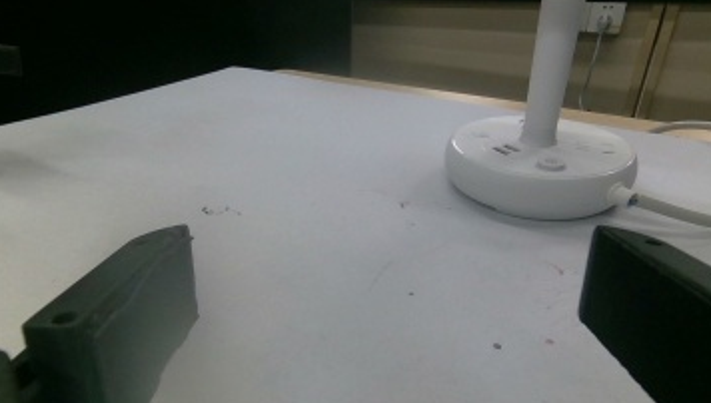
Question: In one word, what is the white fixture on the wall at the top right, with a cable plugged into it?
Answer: Outlet

Question: the depth at the smooth stem at (554, 60)?
Answer: around 0.257 m

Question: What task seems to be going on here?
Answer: A gripper is held open over a tabletop, perhaps about to reach for something, but no clear task is under way.

Question: Need to know how much deeper the surface at (588, 54) is than the surface at (700, 394).
Answer: around 1.286 m

Question: Estimate how far from the lens the surface at (672, 374) is.
Answer: around 0.070 m

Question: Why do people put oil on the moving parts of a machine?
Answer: Oil reduces friction, so the parts move smoothly and wear out more slowly.

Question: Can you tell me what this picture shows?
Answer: Two dark gripper fingers reach in over a marked white tabletop, where a white round base with an upright post and a cable stands near a wall with a socket.

Question: What's the z-distance of the surface at (278, 100) from the camera?
Answer: around 0.516 m

